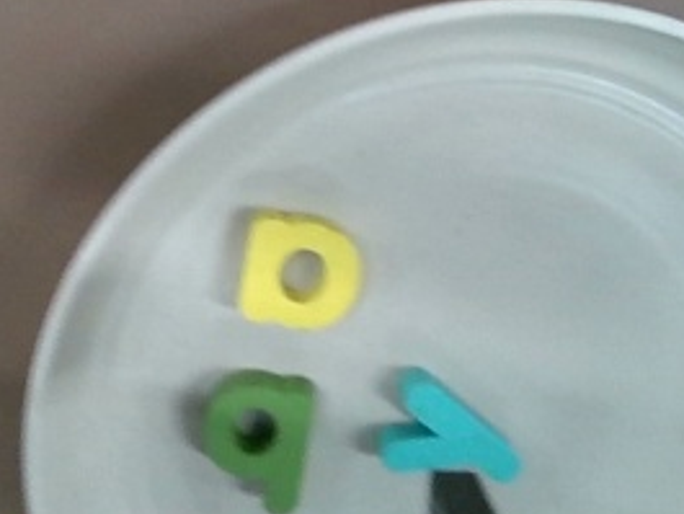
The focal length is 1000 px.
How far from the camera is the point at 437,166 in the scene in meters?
0.220

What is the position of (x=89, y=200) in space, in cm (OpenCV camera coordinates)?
(-5.6, -1.2, 21.6)

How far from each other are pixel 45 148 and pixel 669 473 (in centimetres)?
16.7

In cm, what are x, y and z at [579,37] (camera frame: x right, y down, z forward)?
(4.7, -4.4, 20.0)

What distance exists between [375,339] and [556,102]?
0.219 feet

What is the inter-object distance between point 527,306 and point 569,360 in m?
0.018

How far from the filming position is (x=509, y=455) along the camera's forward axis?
0.244m

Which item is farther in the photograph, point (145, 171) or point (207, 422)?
point (207, 422)

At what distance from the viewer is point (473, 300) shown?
0.765 feet

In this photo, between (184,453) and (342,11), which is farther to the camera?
(184,453)

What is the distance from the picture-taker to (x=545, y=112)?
0.215 meters

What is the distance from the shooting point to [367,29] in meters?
0.185

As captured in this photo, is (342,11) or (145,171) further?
(342,11)

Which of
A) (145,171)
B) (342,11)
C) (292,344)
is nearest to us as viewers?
(145,171)

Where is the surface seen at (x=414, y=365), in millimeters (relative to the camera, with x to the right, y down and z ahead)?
(16, 24, 237)

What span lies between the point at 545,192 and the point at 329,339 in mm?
58

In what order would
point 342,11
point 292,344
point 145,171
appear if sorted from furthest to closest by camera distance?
point 292,344
point 342,11
point 145,171

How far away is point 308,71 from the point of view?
0.187 m

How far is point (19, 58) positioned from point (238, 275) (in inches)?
2.62

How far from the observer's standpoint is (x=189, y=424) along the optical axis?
23.3 cm

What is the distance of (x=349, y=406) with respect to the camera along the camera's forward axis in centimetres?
23.8

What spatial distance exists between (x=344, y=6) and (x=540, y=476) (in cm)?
12.3

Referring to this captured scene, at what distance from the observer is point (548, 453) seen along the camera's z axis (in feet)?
0.821
